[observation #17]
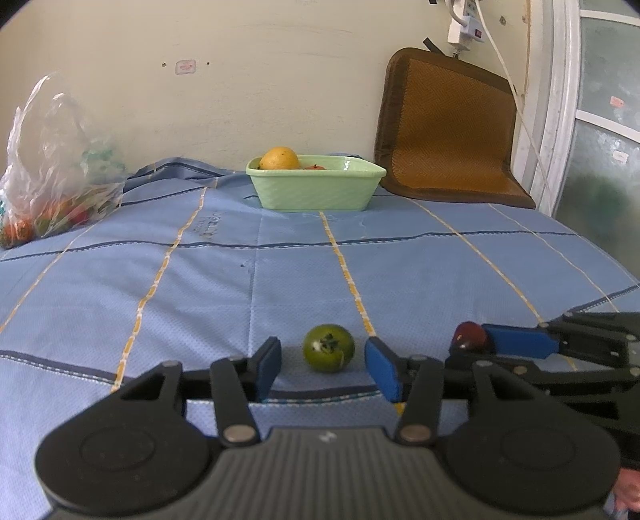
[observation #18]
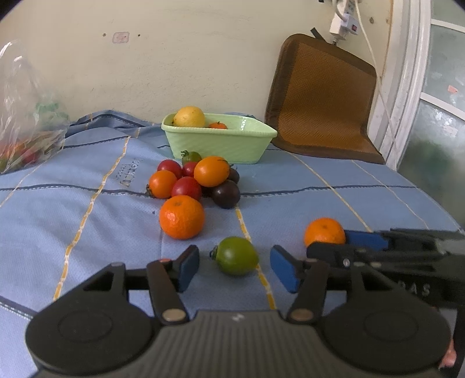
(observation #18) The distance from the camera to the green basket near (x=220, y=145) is 296 millimeters.
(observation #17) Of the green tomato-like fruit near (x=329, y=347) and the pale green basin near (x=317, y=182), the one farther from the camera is the pale green basin.
